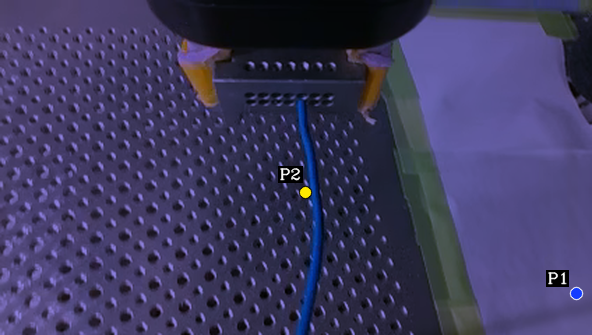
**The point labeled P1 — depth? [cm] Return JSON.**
{"result_cm": 40.1}

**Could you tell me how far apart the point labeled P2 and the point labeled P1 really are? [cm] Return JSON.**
{"result_cm": 28.0}

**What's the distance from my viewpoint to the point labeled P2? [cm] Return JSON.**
{"result_cm": 37.4}

